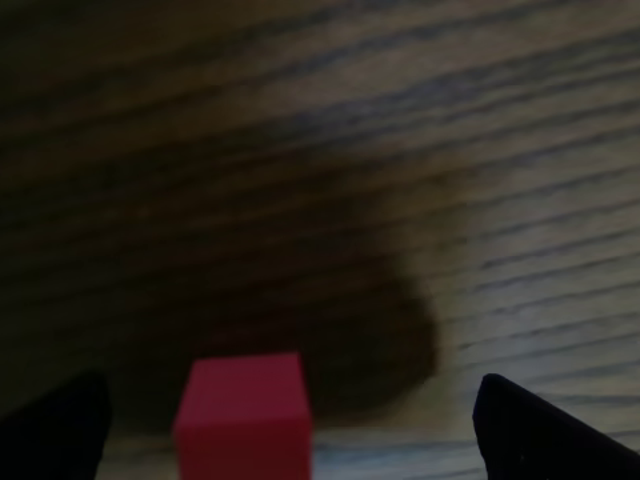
how far is the red cube at pixel <243, 416> from the surface at <122, 216> in real life
Use cm. Just the number. 5.0
Which would the camera see as farther away: the surface at <631, 92> or the red cube at pixel <243, 416>? surface at <631, 92>
i need the depth for the surface at <602, 108>
Use cm. Just the number. 10.2
What's the camera depth reading for the surface at <122, 216>, in cm? Just the number. 9.3
How far is the surface at <522, 80> from where the picture was taken, in cm? Just the number. 9.8
